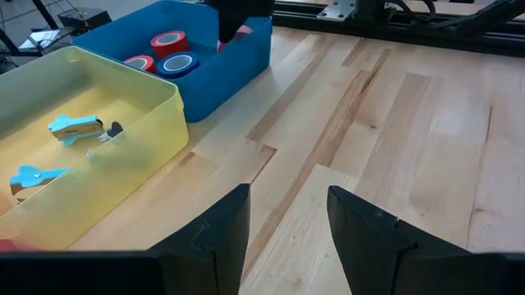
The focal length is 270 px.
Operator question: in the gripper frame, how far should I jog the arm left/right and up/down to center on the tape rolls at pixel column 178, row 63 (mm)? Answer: Left: 140 millimetres, then up: 42 millimetres.
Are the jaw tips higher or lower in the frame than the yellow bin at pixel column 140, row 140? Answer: Lower.
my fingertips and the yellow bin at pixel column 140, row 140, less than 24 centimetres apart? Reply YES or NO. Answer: YES.
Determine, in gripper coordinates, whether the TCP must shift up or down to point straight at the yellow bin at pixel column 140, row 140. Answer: Down.
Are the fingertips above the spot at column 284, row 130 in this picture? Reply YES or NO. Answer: NO.
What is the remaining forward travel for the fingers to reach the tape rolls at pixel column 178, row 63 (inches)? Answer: Approximately 12.5 inches.
